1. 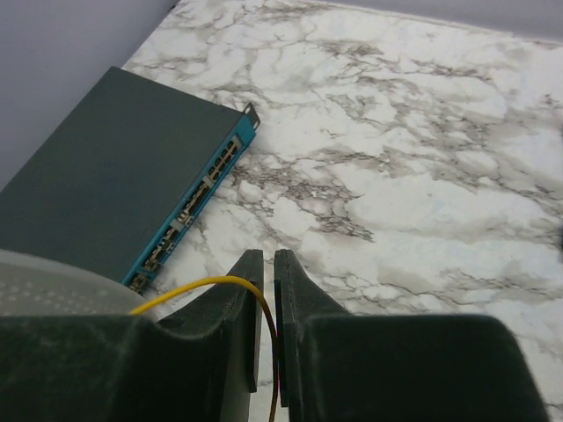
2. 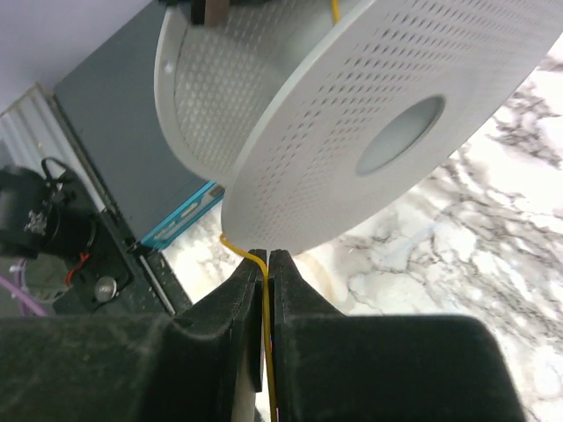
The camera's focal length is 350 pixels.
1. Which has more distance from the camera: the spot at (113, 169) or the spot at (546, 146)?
spot at (113, 169)
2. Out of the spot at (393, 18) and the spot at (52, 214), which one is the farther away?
spot at (52, 214)
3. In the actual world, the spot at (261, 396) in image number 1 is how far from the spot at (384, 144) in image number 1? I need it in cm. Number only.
31.3
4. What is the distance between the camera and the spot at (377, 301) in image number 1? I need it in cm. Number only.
34.8
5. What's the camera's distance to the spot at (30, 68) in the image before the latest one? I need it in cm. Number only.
55.5
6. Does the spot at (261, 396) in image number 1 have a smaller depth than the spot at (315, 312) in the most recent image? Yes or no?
no
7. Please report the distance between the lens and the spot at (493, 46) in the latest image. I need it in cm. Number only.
13.8
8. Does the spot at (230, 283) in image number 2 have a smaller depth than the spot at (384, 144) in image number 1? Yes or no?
yes
